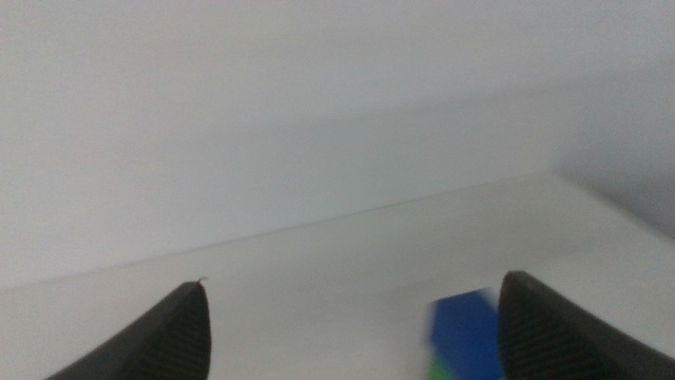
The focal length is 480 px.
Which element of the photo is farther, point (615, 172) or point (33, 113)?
point (615, 172)

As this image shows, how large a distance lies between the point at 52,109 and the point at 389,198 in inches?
19.02

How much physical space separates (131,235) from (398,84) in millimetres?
408

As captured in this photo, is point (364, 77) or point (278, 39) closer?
point (278, 39)

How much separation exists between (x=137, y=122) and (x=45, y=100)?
3.53 inches

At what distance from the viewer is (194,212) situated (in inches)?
24.79

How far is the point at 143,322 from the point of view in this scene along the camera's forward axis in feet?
0.311

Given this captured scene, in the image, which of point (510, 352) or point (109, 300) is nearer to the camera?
point (510, 352)

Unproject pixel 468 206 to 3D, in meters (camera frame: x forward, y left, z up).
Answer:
(0.796, -0.219, -0.027)

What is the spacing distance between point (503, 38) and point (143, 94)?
1.691 ft

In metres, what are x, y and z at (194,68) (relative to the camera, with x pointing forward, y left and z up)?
(0.539, 0.160, 0.137)

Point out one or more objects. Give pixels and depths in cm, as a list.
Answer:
- blue cube (464, 331): 35.7 cm

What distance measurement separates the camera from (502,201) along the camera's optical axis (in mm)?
810

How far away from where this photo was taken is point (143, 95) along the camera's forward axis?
0.530 meters

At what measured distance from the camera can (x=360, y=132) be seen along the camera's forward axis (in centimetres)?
68.6

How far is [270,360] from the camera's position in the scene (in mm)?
512

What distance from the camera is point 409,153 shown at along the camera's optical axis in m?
0.750

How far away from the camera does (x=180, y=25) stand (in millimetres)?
513
